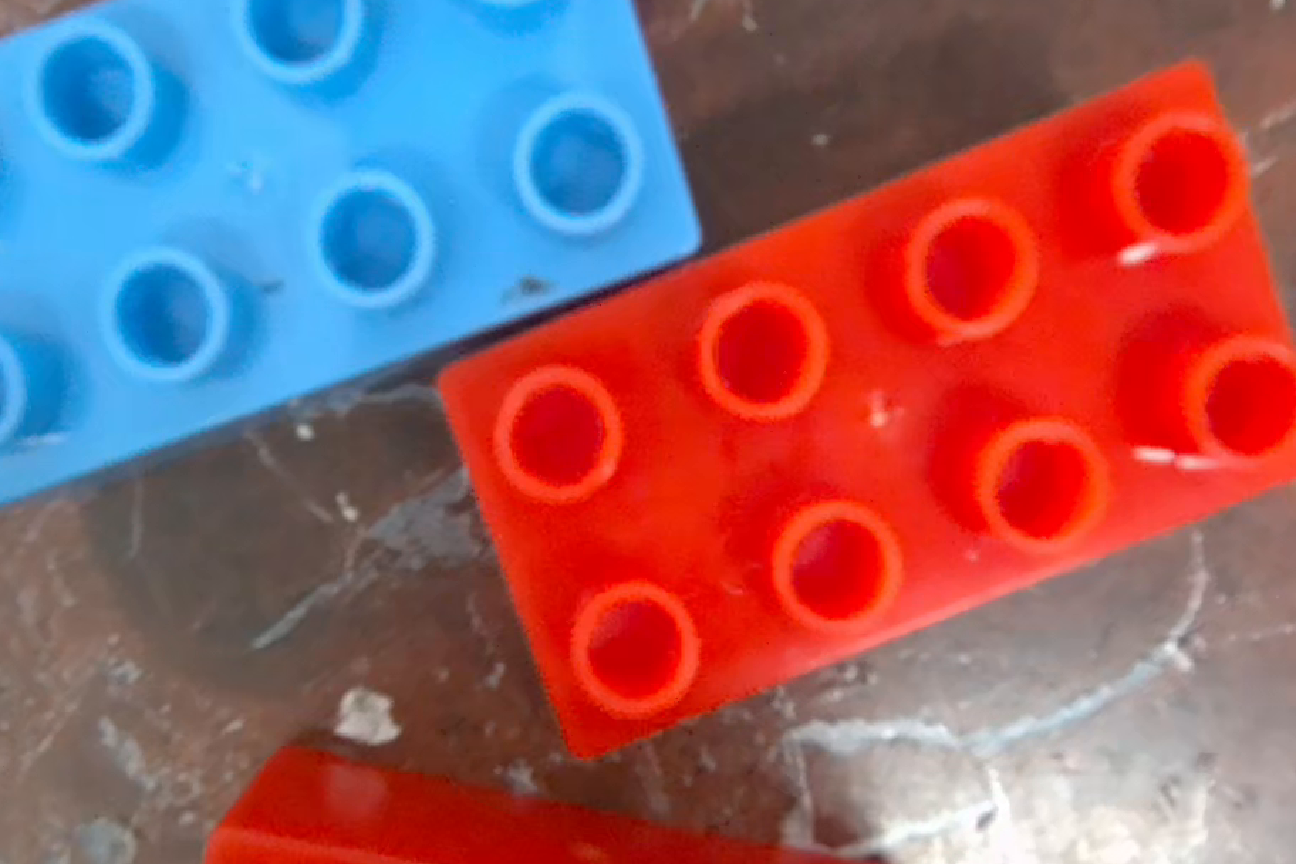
- If you stood facing the lens, would the red lego at (981,375) be on your right compared to the blue lego at (337,151)? Return JSON.
- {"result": "no"}
- Pushed sideways the short way to the frame's border, which border does the red lego at (981,375) hit, right or left? Return JSON.
- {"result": "right"}
- To keep a napkin apart from the blue lego at (337,151), which side of the photo, left or right, should it be placed on? Return JSON.
- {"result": "right"}
